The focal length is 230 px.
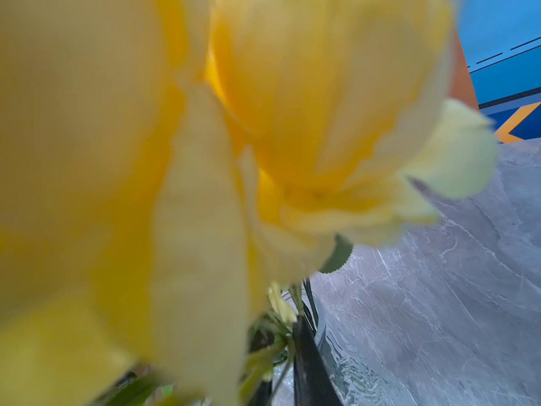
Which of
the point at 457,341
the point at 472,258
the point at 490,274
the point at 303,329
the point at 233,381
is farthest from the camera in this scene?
the point at 472,258

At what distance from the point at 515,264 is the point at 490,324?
0.284 feet

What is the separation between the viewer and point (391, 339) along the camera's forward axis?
320mm

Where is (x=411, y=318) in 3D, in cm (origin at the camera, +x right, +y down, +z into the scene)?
(20.5, 15.5, 32.1)

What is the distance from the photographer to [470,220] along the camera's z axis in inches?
14.21

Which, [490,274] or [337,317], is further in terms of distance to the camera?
[337,317]

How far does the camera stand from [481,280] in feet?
0.969

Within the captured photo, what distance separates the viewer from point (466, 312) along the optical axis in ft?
0.930

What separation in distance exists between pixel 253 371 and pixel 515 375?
32.3 centimetres

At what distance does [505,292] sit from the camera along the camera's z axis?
0.889 ft

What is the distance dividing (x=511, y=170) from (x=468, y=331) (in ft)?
0.941

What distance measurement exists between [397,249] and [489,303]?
0.151m

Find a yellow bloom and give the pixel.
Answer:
(282, 105)

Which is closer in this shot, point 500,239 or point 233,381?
point 233,381

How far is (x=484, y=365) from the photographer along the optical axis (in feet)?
0.793

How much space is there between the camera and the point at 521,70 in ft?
1.176

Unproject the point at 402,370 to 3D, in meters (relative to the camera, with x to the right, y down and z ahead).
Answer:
(0.171, 0.201, 0.286)

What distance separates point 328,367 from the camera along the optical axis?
1.141ft
